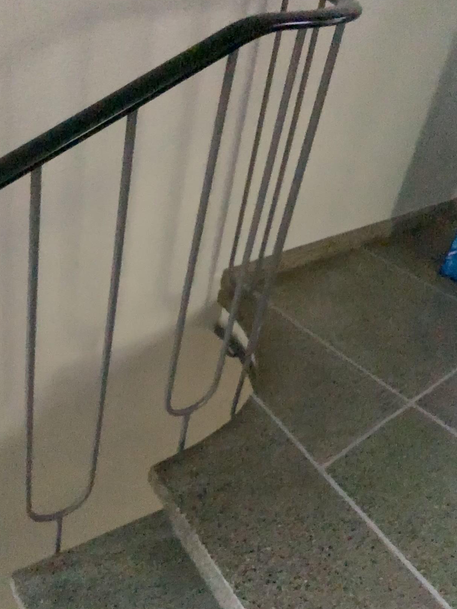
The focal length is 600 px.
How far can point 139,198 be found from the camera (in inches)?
63.5

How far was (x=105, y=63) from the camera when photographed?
130cm

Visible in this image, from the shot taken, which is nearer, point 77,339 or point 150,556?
point 150,556

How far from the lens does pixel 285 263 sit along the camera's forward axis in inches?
86.0

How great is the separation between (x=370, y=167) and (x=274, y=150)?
1.02 m

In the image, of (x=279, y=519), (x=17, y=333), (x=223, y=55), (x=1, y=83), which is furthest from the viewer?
(x=17, y=333)

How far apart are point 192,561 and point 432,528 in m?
0.53

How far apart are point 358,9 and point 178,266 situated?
845mm

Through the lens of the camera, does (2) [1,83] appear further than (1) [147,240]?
No

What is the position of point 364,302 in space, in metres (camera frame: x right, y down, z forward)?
(0.47, -0.01, 2.10)

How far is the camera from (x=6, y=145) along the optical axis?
122 centimetres

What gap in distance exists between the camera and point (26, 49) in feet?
3.82

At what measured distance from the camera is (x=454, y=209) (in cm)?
296

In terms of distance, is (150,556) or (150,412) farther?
(150,412)

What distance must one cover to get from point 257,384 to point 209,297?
47 centimetres

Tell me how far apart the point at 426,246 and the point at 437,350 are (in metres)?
0.83

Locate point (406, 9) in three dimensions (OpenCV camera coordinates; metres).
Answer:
(0.58, -0.95, 1.97)

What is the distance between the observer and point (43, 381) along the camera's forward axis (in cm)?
165

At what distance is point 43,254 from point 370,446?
93 centimetres

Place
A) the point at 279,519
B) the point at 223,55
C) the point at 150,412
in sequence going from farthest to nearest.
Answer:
the point at 150,412, the point at 279,519, the point at 223,55

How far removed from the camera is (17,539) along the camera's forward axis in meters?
1.91

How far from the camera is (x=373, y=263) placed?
2.39 metres

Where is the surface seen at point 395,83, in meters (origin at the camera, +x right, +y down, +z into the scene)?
(0.58, -0.77, 2.13)
